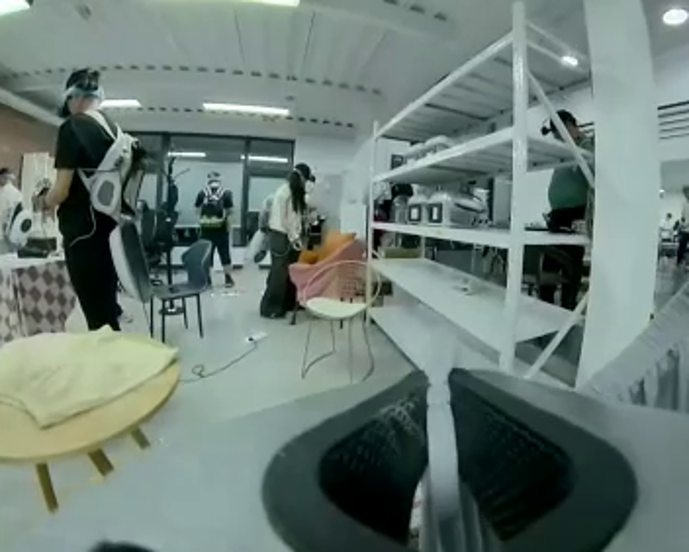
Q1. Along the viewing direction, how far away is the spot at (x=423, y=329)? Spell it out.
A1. Eight feet

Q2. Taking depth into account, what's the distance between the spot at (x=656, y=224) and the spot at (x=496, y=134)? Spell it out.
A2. Three feet

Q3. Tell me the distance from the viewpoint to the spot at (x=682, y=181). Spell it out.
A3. Eleven feet

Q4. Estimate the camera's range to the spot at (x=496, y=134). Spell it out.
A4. Three feet

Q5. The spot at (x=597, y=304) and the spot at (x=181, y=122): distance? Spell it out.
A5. Twenty feet

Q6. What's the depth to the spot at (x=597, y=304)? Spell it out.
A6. Three feet

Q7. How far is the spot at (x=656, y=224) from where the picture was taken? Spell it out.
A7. Three feet

